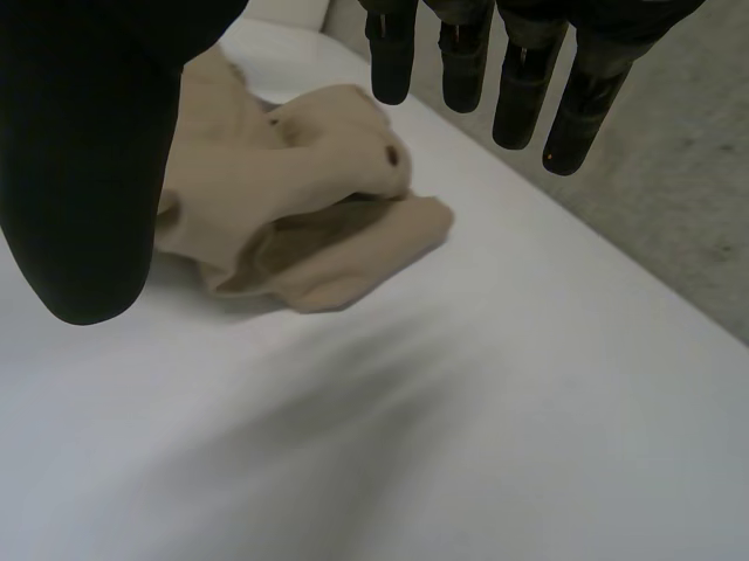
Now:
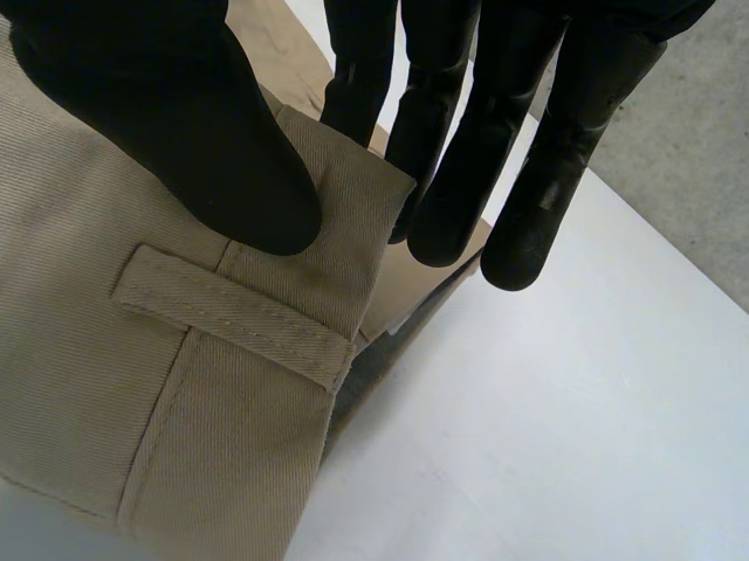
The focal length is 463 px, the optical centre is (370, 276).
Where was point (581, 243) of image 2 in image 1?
[705, 415]
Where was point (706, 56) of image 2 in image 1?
out of view
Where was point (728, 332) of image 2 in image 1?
out of view
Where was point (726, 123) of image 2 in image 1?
out of view
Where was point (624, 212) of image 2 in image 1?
[745, 360]
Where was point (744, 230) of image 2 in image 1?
out of view
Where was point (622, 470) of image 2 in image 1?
out of view
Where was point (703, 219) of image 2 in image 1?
out of view
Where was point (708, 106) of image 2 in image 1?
out of view
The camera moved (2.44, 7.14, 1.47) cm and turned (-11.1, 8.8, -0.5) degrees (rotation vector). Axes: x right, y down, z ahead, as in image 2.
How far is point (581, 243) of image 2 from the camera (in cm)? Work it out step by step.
In image 1: (705, 415)
Lens distortion: small
Corrected for the turn = (705, 415) rotated by (11.1, -8.8, 0.5) degrees = (597, 316)
Shift in y = 316 - 243 = 73 px
Pixels from centre = 316 - 276 = 40 px
Depth = (focal length × move down - pixels from centre × move ahead) / shift = (463 × 7.14 - 40 × 1.47) / 73 = (3305.82 - 58.8) / 73 = 3247.02 / 73 = 44.5 cm
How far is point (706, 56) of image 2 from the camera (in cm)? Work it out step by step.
In image 1: out of view, so can't triangulate
Estimated depth ≈ 51.4 cm
